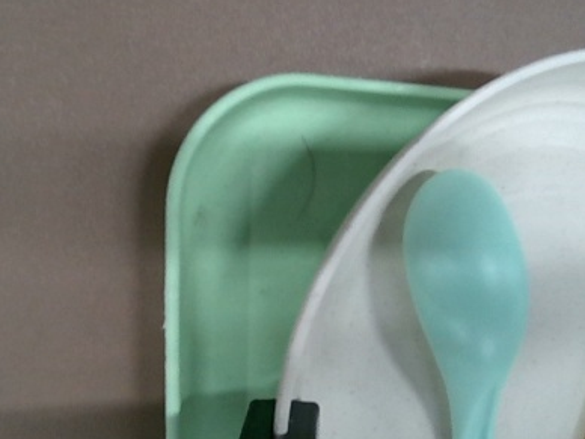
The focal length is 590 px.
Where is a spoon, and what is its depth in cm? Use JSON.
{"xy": [466, 269], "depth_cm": 16.2}
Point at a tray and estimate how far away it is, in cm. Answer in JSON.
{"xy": [278, 160], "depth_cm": 15.7}
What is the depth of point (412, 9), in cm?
16.6
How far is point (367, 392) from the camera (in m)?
0.171
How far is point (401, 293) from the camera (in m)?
0.171
